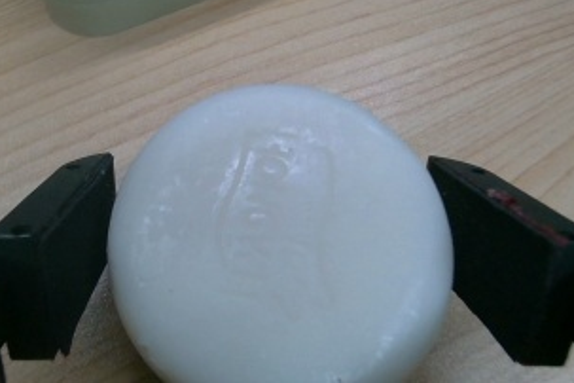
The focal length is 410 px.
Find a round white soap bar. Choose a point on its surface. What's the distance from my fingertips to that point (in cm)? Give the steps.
Where the fingertips would meet: at (262, 183), depth ≈ 11.4 cm
Round white soap bar: at (281, 253), depth ≈ 6.5 cm
Ahead = object depth − fingertip depth = 6.5 − 11.4 = -4.9 cm
Right of the fingertips ≈ -0.1 cm
Down from the fingertips ≈ 0.8 cm
Total distance = √(ahead² + right² + down²) = √((-4.9)² + (-0.1)² + 0.8²) = 5.0 cm
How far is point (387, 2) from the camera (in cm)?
14.7
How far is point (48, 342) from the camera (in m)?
0.07
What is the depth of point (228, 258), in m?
0.07
